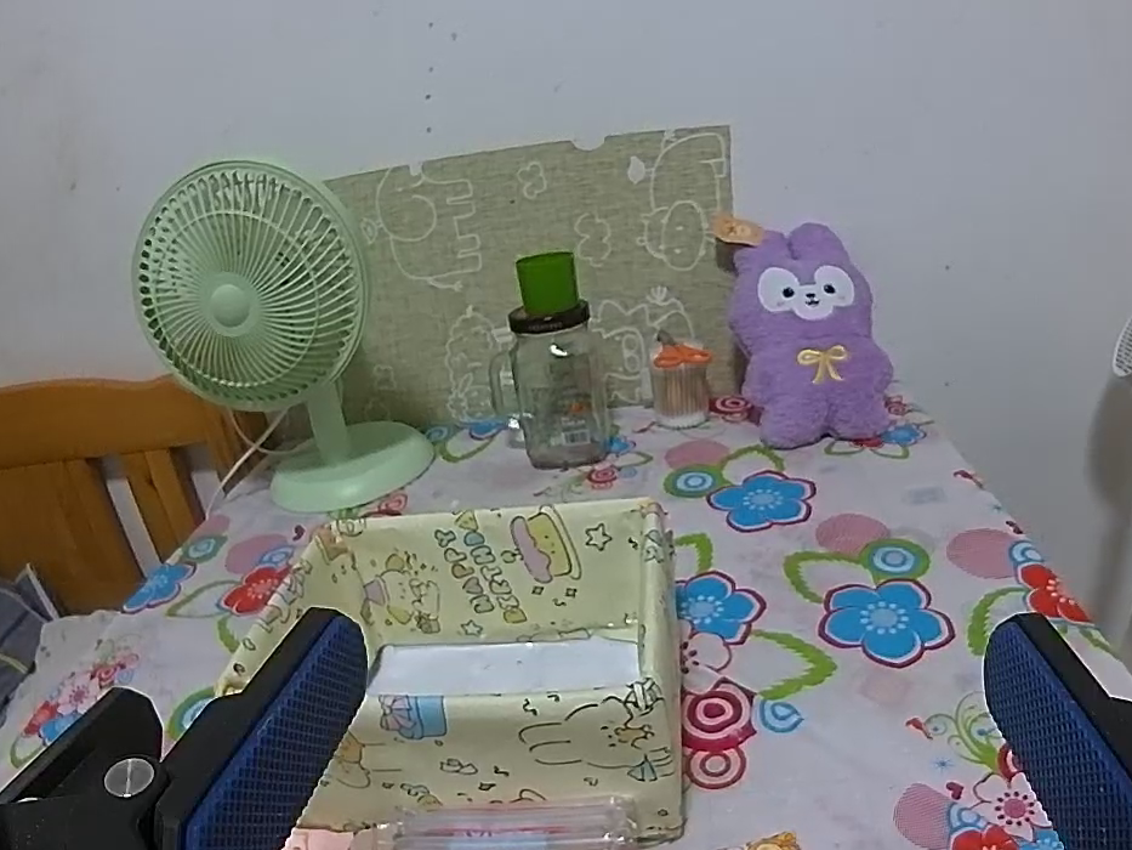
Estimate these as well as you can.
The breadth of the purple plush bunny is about 119 mm.
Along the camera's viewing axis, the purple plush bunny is 662 mm out.
